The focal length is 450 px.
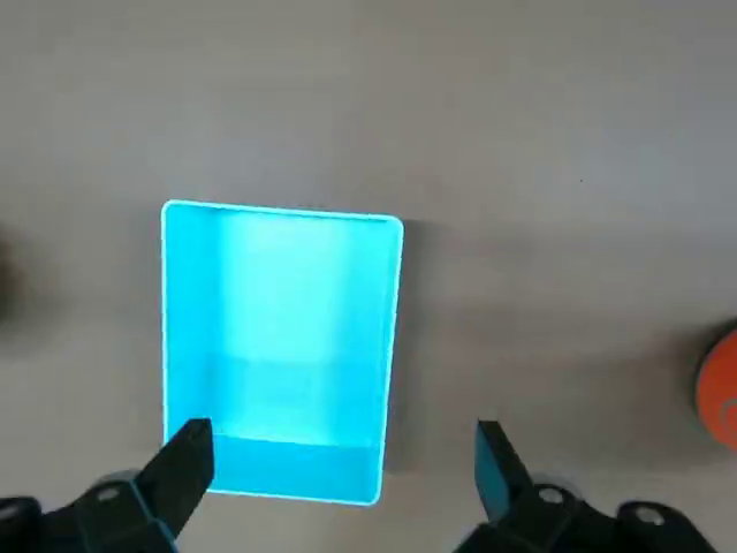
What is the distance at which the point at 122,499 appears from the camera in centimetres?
9.5

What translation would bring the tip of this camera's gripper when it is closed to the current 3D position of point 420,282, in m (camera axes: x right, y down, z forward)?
(0.071, -0.051, 0.399)

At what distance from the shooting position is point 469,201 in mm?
536

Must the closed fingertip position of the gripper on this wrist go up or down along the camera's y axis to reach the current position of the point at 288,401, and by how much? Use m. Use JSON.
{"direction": "down", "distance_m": 0.105}

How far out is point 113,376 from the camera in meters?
0.58

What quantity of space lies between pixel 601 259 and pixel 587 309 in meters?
0.06

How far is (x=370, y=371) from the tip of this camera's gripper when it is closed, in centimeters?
42.3

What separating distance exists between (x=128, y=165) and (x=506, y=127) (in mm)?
453

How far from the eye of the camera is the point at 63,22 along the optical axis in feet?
1.67

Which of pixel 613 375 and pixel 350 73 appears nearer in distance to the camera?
pixel 350 73

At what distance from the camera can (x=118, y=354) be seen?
57.9 cm

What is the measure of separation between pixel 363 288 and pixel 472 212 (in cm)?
16.2

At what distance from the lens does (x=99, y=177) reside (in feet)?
1.77

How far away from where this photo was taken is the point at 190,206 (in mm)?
472

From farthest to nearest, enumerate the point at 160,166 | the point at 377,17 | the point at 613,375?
the point at 613,375
the point at 160,166
the point at 377,17

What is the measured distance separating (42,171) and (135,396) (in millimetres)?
305

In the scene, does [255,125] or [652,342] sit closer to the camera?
[255,125]

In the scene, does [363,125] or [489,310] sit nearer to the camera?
[363,125]

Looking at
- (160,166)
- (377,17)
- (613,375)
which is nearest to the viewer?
(377,17)

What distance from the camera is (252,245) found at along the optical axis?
549 millimetres

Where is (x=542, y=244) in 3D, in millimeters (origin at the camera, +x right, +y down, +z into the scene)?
(210, -46, 544)

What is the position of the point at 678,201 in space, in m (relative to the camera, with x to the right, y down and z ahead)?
(0.370, -0.098, 0.532)

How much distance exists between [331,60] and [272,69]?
6.9 centimetres

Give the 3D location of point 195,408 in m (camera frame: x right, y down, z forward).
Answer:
(-0.214, 0.153, 0.543)

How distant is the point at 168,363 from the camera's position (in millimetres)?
474

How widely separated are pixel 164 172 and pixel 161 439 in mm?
352

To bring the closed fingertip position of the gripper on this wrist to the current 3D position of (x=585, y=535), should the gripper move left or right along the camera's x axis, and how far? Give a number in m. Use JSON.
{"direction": "right", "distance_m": 0.052}
